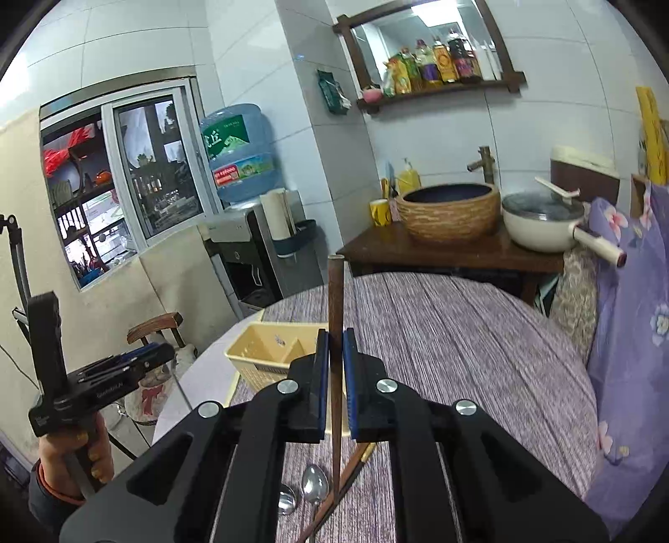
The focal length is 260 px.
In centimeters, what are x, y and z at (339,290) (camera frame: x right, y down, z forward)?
(0.3, 0.9, 12.2)

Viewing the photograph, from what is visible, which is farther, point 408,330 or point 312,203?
point 312,203

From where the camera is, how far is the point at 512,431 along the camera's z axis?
22.1 cm

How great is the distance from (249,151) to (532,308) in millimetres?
985

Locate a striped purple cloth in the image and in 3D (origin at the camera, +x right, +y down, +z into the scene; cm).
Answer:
[460,343], at (22.3, 12.7, 40.0)

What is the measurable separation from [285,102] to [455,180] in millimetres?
781

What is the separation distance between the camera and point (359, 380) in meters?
0.08

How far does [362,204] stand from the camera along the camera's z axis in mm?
1102

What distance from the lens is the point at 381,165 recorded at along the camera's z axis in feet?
3.82

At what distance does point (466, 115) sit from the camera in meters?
0.82

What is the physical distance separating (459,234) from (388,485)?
0.70 meters

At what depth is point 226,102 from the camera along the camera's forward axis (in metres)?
0.99

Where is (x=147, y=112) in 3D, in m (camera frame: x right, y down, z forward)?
(-0.852, -0.727, 0.770)

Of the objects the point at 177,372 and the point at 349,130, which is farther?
the point at 349,130

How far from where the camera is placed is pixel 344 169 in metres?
1.00

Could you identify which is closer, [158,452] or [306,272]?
[158,452]

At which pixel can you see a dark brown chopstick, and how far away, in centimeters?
(335,293), 12.3 centimeters

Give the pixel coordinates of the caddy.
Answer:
[259,355]

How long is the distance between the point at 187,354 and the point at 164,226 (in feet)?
1.87

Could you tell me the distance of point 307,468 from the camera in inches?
9.82
